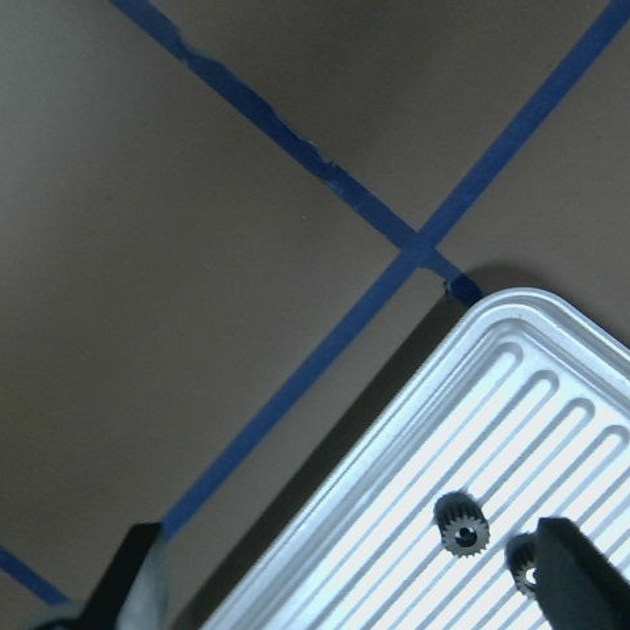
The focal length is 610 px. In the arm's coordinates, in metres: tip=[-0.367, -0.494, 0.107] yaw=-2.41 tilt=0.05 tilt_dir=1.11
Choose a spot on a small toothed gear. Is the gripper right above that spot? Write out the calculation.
Small toothed gear: pixel (461, 521)
Where the gripper would land: (341, 410)
Offset right in the picture ≈ 0.051 m
Offset up in the picture ≈ -0.047 m
Picture right, in the arm's axes = (cos(yaw), sin(yaw)) = (cos(-2.41), sin(-2.41)) = (-0.744, -0.668)
Picture up, in the arm's axes = (-sin(yaw), cos(yaw)) = (0.668, -0.744)
Move = offset right × picture right + offset up × picture up = 0.051 × (-0.744, -0.668) + (-0.047) × (0.668, -0.744) = (-0.069, 0.001) m
Goal = tip + move = (-0.367, -0.494) + (-0.069, 0.001) = (-0.436, -0.493) m
Distance to move = √((-0.069)² + 0.001²) = 0.069 m
Lined up (within 0.02 m)? 0.069 ≥ 0.02, so no
